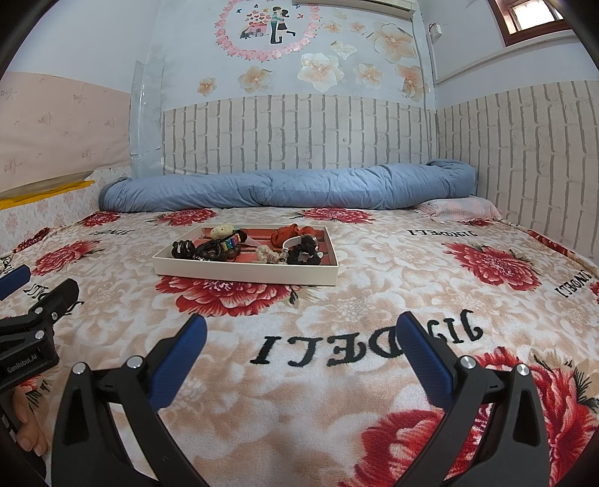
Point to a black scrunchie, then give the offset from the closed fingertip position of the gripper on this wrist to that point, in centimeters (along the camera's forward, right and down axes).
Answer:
(305, 254), offset (29.4, 0.9, -2.0)

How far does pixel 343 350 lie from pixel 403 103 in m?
1.52

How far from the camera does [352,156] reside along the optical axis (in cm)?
129.9

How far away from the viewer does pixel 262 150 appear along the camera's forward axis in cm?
128.5

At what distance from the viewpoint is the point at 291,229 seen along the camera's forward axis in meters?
0.51

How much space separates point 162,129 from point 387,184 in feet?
4.67

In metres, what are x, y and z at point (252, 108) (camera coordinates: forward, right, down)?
(1.193, -0.288, -0.826)

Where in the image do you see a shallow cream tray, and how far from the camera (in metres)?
[243,274], 0.358 metres

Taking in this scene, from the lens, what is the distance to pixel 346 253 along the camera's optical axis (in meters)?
0.48

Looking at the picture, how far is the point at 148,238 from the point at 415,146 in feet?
4.95

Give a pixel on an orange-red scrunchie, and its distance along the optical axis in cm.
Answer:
[285, 233], 50.2 cm

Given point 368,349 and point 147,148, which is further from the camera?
point 147,148

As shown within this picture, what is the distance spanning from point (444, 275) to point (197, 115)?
59.64 inches

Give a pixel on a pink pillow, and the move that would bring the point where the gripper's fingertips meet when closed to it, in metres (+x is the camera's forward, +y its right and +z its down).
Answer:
(460,208), offset (0.671, 0.678, -0.196)

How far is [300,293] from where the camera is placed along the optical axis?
343 millimetres

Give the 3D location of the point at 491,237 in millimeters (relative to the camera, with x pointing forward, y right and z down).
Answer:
(584, 650, -27)

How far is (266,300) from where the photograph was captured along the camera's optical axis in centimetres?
32.3

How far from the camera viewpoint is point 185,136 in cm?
123.3

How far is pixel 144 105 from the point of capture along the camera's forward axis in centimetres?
111.2

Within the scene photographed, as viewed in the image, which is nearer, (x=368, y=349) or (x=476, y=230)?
(x=368, y=349)

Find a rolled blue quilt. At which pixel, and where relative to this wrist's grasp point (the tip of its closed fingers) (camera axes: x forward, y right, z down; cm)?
[288,188], offset (81.1, -5.1, -27.2)

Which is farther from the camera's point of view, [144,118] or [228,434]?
[144,118]
